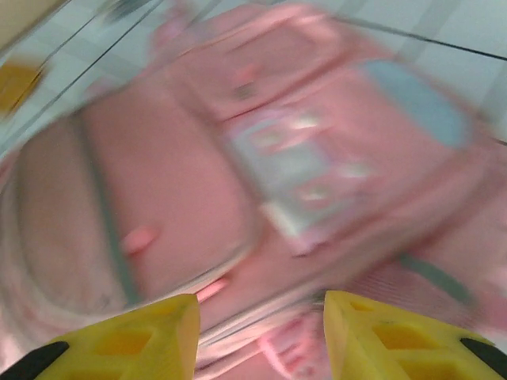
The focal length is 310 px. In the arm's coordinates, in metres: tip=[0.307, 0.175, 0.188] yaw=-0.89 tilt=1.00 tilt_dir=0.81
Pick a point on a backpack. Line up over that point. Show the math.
Backpack: at (279, 164)
Spot straight below the gripper: (297, 340)
Offset right in the image ≈ -0.003 m
Offset up in the image ≈ 0.117 m
Image right, in the arm's axes = (cos(yaw), sin(yaw)) = (cos(-0.89), sin(-0.89)) = (0.629, -0.777)
Image up, in the arm's axes = (-sin(yaw), cos(yaw)) = (0.777, 0.629)
Move = offset right × image right + offset up × image up = -0.003 × (0.629, -0.777) + 0.117 × (0.777, 0.629) = (0.089, 0.076) m
New position = tip + move = (0.307, 0.175) + (0.089, 0.076) = (0.396, 0.251) m
Length of the move = √(0.089² + 0.076²) = 0.117 m
Lined up to begin with (within 0.02 m)? 0.117 ≥ 0.02, so no
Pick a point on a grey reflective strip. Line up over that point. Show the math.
Grey reflective strip: at (444, 281)
Spot straight below the gripper: (297, 340)
Offset right in the image ≈ 0.092 m
Offset up in the image ≈ 0.031 m
Image right, in the arm's axes = (cos(yaw), sin(yaw)) = (cos(-0.89), sin(-0.89)) = (0.629, -0.777)
Image up, in the arm's axes = (-sin(yaw), cos(yaw)) = (0.777, 0.629)
Move = offset right × image right + offset up × image up = 0.092 × (0.629, -0.777) + 0.031 × (0.777, 0.629) = (0.082, -0.052) m
New position = tip + move = (0.307, 0.175) + (0.082, -0.052) = (0.389, 0.123) m
Length of the move = √(0.082² + (-0.052)²) = 0.097 m
Lined up to begin with (within 0.02 m)? 0.097 ≥ 0.02, so no
